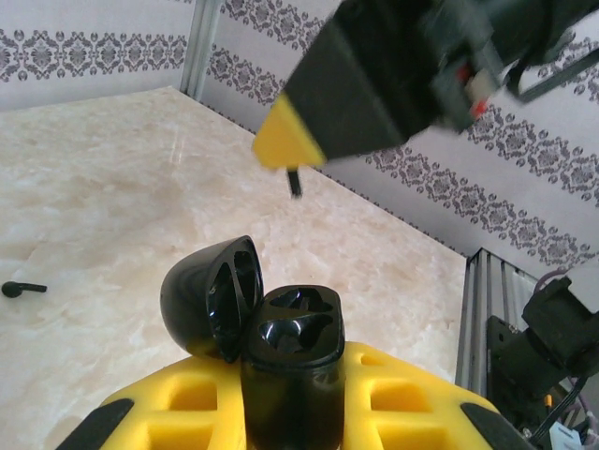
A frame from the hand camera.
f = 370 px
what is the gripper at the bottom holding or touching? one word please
case

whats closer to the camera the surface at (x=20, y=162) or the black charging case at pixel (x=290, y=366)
Should be the black charging case at pixel (x=290, y=366).

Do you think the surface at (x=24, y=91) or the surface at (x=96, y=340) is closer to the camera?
Looks like the surface at (x=96, y=340).

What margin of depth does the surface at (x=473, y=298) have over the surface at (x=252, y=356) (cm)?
52.4 cm farther.

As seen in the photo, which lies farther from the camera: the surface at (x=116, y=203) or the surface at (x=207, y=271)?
The surface at (x=116, y=203) is the more distant one.

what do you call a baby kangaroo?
a joey

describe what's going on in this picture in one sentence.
yellow gripper fingers are at an open, glossy black case on a pale marbled surface, with another black and yellow robot arm reaching in from above.

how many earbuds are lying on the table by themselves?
just one

